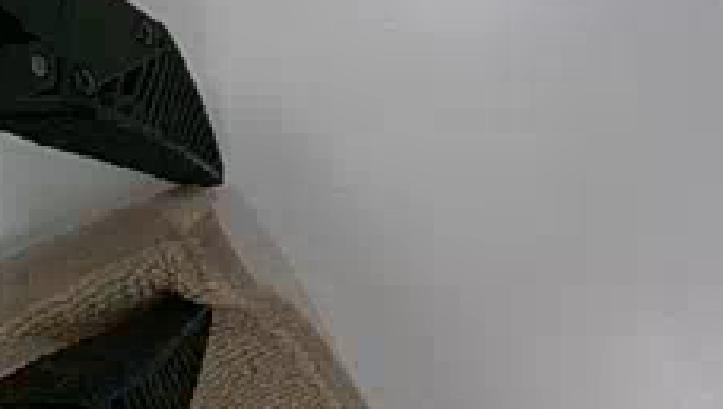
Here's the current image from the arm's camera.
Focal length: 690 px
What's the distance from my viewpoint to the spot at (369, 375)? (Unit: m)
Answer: ~0.205 metres
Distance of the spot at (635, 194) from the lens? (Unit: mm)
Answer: ~236 millimetres
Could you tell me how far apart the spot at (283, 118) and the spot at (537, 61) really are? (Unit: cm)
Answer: ~8.9 centimetres
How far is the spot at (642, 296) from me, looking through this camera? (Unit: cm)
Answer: ~23.1 centimetres
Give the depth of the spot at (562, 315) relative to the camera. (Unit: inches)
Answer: ~8.8 inches
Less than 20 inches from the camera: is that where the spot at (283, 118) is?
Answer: yes
